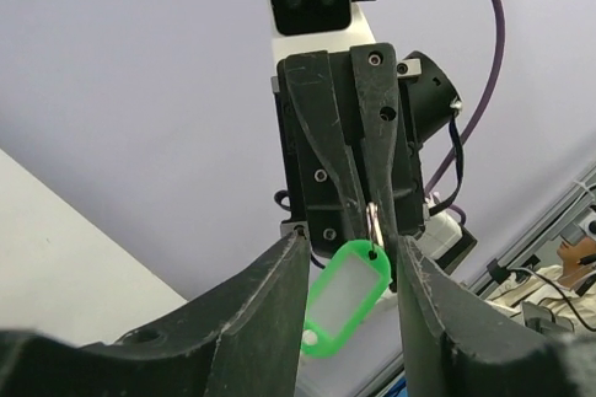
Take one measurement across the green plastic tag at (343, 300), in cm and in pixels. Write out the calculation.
True size ~ 2.1 cm
Endpoints: (316, 280), (365, 317)
Apparent size = sqrt((365 - 316)**2 + (317 - 280)**2) = 61 px
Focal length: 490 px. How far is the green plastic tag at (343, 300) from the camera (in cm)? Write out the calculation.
Distance from the camera = focal length * true size / apparent size = 490 * 2.1 / 61 = 16.9 cm
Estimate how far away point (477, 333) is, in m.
0.07
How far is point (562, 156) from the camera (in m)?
0.79
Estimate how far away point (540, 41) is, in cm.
75.7
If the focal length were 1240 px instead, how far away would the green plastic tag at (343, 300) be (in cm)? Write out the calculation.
Distance from the camera = focal length * true size / apparent size = 1240 * 2.1 / 61 = 42.7 cm
